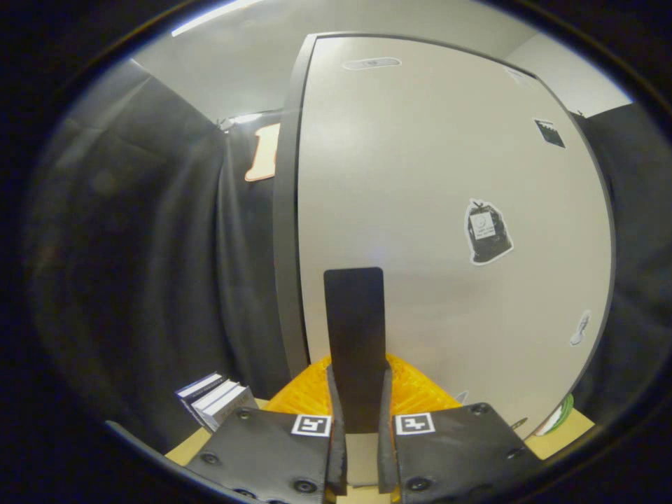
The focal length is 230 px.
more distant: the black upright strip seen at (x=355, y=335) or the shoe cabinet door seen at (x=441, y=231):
shoe cabinet door
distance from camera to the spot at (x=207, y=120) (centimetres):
65.3
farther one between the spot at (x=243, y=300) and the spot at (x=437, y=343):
spot at (x=243, y=300)
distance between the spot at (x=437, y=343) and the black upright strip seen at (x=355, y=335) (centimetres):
6.8
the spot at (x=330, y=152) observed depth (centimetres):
14.3
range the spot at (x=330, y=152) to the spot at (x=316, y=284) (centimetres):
10.1
